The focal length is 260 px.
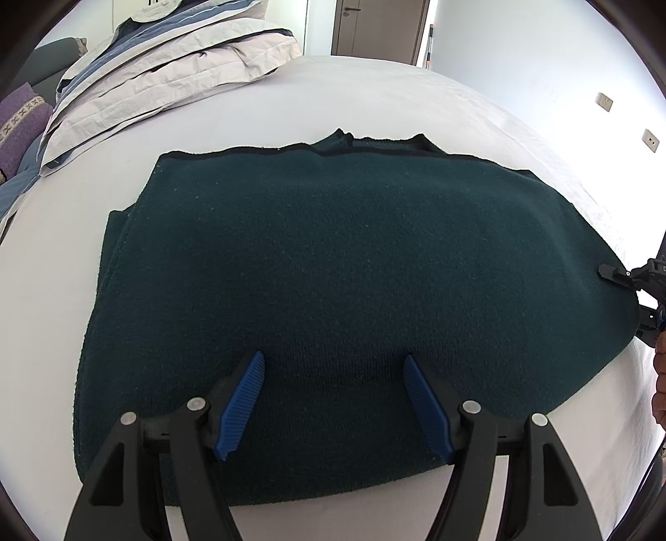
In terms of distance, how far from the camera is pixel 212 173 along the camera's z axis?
0.18 meters

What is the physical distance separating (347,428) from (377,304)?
60 millimetres

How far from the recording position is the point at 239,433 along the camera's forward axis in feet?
0.23

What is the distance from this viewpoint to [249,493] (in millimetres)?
80

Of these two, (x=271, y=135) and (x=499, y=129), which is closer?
(x=271, y=135)

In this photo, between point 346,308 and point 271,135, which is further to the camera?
point 271,135

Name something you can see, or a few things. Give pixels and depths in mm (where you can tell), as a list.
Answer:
- white bed [374, 95]: 407 mm
- door [378, 24]
- dark green knitted sweater [353, 271]: 131 mm

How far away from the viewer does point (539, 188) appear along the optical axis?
214mm

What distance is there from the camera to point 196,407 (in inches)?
2.68

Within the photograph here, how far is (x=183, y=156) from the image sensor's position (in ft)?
0.63

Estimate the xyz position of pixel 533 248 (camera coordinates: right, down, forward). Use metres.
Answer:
(0.161, -0.031, 0.156)

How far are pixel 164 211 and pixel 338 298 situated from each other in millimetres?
143

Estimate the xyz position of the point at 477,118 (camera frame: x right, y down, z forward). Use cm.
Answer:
(33.4, -38.7, 42.0)

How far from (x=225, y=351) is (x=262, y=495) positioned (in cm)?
6.9

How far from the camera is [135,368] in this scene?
9.8cm

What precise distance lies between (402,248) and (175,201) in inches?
6.50

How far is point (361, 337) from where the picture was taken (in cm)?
11.4
